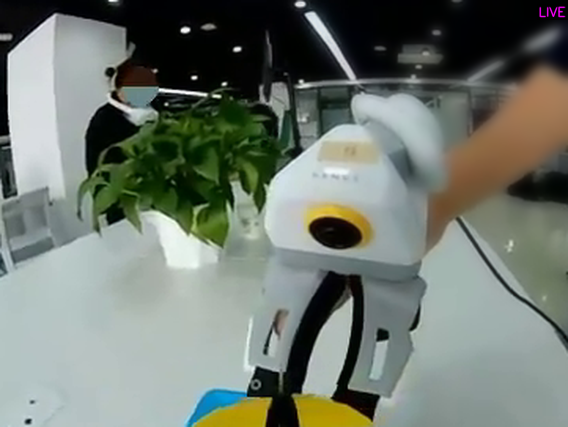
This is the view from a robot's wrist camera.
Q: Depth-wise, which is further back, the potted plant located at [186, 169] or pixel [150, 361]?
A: The potted plant located at [186, 169]
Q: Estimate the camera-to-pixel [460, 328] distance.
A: 363 mm
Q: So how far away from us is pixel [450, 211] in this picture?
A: 213 mm
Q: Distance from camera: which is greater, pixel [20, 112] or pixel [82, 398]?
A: Pixel [20, 112]
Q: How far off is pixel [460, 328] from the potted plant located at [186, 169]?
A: 471 mm
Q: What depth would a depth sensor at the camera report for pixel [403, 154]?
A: 138 mm
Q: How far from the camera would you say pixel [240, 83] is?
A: 5002 mm
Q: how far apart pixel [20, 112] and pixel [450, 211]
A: 3772 mm
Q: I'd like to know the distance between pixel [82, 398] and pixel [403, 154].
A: 381 mm
